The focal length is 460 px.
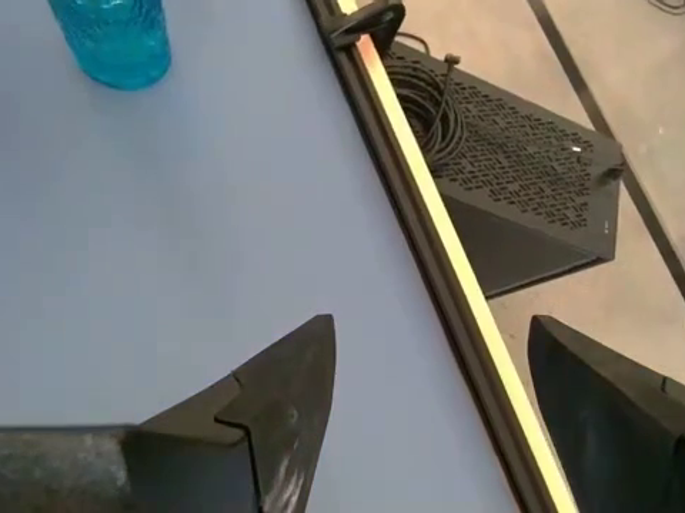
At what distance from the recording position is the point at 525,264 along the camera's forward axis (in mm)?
856

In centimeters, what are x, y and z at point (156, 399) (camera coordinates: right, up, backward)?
(-11.5, -9.0, -30.0)

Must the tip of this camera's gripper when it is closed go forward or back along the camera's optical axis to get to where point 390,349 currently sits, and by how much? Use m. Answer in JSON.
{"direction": "forward", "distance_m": 0.237}

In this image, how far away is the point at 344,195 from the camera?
0.37 m

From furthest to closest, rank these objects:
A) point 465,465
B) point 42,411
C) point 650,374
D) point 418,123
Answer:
point 418,123 → point 465,465 → point 42,411 → point 650,374

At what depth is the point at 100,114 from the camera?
1.117 ft

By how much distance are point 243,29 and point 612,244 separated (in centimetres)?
71.6

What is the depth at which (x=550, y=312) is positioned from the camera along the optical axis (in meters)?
1.46

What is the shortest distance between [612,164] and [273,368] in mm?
943

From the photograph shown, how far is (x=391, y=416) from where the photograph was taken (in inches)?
13.03

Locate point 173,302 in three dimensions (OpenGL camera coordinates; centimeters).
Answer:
(-11.1, -3.1, -31.9)

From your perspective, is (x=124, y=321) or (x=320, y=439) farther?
(x=124, y=321)

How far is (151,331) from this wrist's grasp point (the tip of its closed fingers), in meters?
0.25

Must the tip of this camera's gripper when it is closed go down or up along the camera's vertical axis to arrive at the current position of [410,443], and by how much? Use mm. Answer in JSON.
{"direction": "down", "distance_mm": 117}

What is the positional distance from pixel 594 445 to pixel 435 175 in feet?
2.21

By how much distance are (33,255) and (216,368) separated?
132 millimetres

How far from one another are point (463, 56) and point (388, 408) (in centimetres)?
165.0

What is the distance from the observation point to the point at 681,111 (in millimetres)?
1921

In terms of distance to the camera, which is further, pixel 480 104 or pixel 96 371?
pixel 480 104

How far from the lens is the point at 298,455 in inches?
3.08

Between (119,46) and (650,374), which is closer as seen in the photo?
(650,374)

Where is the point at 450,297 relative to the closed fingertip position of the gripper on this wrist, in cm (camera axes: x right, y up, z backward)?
(6.3, -1.3, -24.9)

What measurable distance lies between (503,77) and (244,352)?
67.24 inches

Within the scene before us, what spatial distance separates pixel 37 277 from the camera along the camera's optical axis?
305 millimetres

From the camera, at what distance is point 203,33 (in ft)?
1.23

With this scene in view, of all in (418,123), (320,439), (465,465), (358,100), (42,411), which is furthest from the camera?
(418,123)

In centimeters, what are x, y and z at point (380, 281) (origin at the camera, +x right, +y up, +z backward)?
(3.0, -1.9, -35.7)
